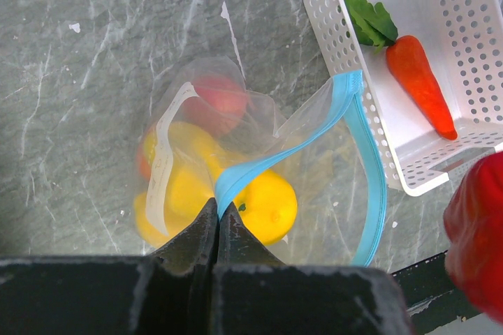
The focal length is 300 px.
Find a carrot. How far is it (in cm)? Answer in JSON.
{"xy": [407, 63], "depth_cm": 39.8}
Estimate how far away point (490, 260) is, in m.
0.105
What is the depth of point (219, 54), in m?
0.381
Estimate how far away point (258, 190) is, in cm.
25.2
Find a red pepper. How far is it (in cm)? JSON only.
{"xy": [487, 213], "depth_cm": 10.7}
